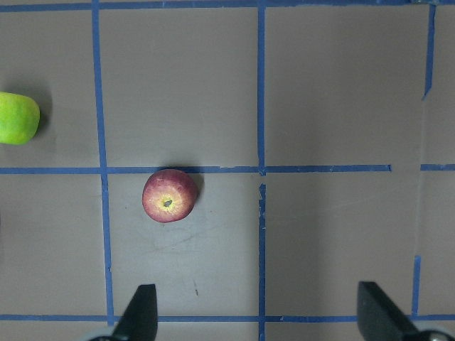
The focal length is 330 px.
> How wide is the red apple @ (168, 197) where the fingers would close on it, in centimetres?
7.5 centimetres.
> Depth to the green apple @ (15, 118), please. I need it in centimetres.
44.0 centimetres.
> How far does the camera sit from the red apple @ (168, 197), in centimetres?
44.5 centimetres.
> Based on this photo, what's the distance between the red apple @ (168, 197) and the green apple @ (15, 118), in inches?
9.0 inches.
